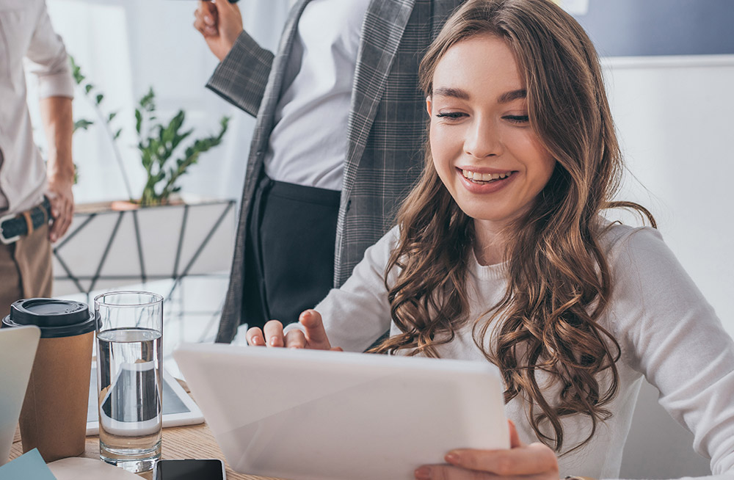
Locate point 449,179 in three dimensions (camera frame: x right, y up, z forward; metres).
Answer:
(0.13, 0.10, 1.04)

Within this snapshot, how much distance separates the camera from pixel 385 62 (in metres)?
1.45

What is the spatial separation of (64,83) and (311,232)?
100 centimetres

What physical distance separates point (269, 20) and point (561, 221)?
2701 millimetres

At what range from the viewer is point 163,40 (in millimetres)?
3033

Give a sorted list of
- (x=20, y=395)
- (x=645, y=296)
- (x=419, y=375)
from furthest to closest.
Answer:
(x=645, y=296) > (x=20, y=395) > (x=419, y=375)

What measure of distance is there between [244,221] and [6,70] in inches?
26.4

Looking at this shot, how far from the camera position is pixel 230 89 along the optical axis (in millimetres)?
1729

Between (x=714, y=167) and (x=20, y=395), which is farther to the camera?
(x=714, y=167)

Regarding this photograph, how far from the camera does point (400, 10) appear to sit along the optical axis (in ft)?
4.71

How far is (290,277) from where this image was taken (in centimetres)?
161

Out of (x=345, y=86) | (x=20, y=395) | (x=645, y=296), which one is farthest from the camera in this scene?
(x=345, y=86)

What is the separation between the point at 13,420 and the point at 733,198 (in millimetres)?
1559

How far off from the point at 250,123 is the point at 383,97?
1985 millimetres

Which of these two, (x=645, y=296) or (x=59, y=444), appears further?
(x=645, y=296)

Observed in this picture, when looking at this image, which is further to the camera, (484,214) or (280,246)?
(280,246)

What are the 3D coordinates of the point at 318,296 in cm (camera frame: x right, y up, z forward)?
(-12, -14, 159)

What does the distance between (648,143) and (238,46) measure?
1122mm

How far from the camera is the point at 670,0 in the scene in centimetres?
167

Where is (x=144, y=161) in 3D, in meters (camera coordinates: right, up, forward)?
(-0.88, 0.31, 2.58)

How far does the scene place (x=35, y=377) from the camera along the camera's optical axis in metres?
0.70

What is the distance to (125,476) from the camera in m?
0.68

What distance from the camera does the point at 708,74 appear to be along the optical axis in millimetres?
1604
